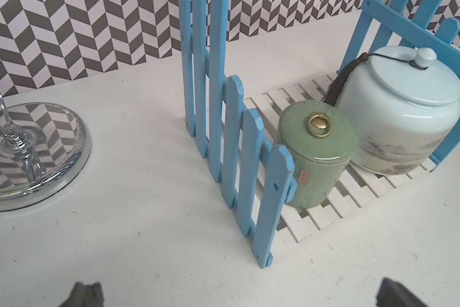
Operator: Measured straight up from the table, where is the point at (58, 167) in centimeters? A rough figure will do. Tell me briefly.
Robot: It's 2 cm up.
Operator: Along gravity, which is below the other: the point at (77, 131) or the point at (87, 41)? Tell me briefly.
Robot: It's the point at (77, 131).
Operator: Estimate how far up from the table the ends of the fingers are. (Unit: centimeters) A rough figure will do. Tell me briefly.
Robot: The drop is 20 cm.
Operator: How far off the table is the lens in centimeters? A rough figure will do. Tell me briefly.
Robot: It's 31 cm up.
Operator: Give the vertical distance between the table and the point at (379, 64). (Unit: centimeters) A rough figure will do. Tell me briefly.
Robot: Its height is 13 cm.
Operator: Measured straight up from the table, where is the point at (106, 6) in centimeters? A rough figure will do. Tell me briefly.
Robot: Its height is 10 cm.
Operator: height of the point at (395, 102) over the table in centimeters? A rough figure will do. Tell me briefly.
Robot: It's 11 cm up.
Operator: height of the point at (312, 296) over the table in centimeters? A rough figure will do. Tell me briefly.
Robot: It's 0 cm up.
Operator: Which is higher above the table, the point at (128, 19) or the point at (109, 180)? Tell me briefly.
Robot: It's the point at (128, 19).
